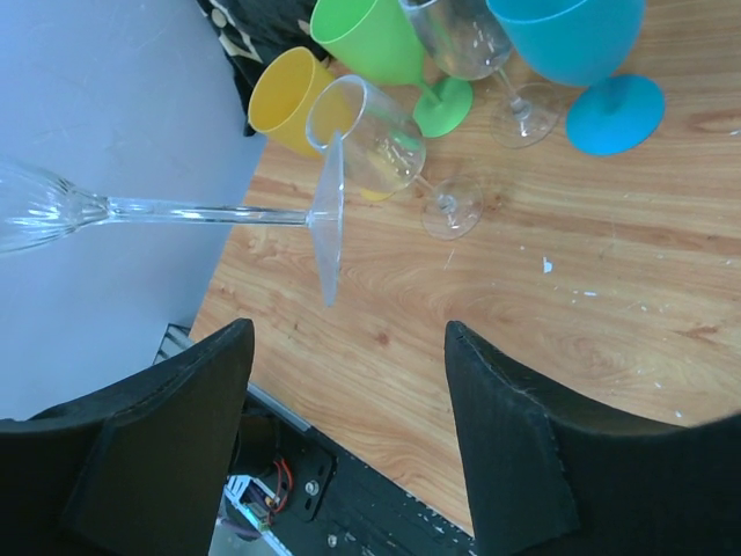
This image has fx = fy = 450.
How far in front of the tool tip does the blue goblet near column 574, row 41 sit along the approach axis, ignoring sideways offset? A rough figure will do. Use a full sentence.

For the fingertips to be even with the blue goblet near column 574, row 41, the arm must advance 0.19 m.

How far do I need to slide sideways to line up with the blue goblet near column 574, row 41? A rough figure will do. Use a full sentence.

In the left-right direction, the blue goblet near column 574, row 41 is displaced from the claw by 0.13 m to the right.

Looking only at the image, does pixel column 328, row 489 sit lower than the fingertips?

Yes.

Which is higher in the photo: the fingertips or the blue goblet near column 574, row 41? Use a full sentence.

The blue goblet near column 574, row 41 is higher in the photo.

